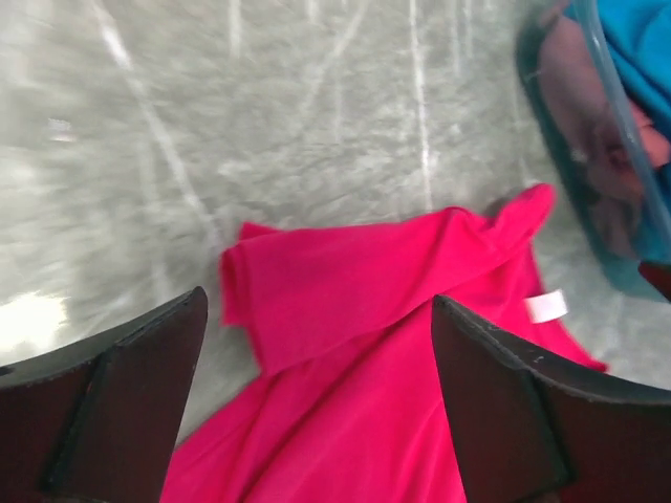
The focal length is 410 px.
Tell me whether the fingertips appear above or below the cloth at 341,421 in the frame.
above
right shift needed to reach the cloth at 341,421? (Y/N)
Y
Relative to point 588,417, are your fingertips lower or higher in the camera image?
higher
